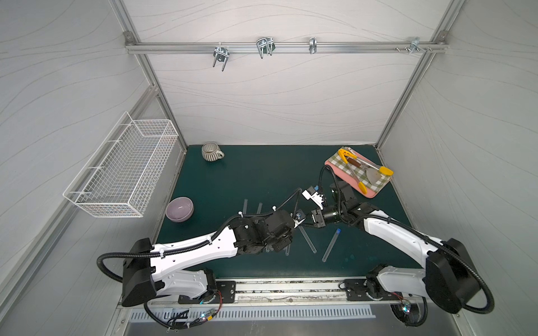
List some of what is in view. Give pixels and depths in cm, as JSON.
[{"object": "white slotted cable duct", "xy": [363, 311], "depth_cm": 71.7}, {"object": "aluminium base rail", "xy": [248, 290], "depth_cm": 76.1}, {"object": "purple bowl", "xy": [180, 209], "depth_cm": 93.8}, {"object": "yellow handled metal tongs", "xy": [345, 155], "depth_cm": 116.4}, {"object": "pink plastic tray", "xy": [364, 157], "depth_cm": 117.2}, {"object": "green white checkered cloth", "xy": [368, 175], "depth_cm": 107.6}]
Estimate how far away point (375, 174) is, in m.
1.094
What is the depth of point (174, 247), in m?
0.443
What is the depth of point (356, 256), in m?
0.833
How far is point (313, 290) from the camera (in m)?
0.765
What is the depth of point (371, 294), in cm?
71.7
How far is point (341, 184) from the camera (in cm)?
68.2
